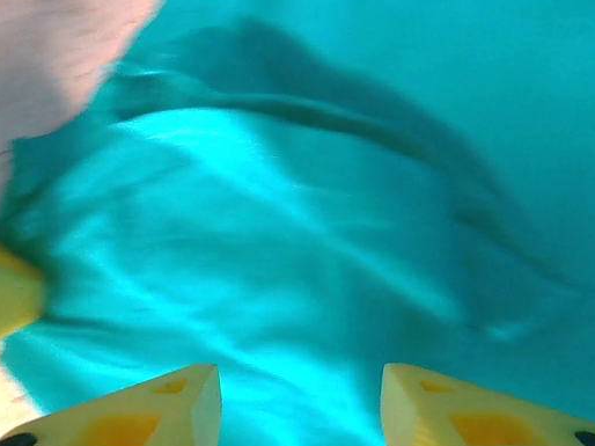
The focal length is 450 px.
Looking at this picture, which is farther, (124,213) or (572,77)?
(124,213)

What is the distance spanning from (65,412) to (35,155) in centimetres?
16.4

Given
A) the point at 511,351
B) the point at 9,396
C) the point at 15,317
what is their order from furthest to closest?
the point at 9,396
the point at 15,317
the point at 511,351

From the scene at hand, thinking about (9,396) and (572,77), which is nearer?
(572,77)

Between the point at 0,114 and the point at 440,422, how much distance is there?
0.234 m

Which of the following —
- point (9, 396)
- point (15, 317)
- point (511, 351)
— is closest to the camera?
point (511, 351)

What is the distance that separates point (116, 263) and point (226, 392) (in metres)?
0.062

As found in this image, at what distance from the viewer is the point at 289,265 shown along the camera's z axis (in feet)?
0.514

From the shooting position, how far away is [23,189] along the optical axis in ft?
0.653

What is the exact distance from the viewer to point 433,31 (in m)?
0.158

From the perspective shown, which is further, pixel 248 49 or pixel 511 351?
pixel 248 49

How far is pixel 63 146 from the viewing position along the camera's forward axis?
195 mm

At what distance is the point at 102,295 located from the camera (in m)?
0.171

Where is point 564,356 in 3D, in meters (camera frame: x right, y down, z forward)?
(0.080, 0.040, 0.136)

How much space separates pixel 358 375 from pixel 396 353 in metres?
0.014

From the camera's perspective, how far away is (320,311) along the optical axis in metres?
0.151

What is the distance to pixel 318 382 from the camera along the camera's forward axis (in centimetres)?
14.6

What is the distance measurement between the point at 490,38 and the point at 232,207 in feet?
0.349

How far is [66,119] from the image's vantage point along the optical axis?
20.2 cm

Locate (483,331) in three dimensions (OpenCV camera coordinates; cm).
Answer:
(5.8, 3.4, 14.2)

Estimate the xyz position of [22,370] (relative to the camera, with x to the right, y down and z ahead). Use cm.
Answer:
(-11.0, 5.9, 18.0)

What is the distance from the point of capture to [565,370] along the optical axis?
135 mm

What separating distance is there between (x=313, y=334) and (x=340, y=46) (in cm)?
10.3
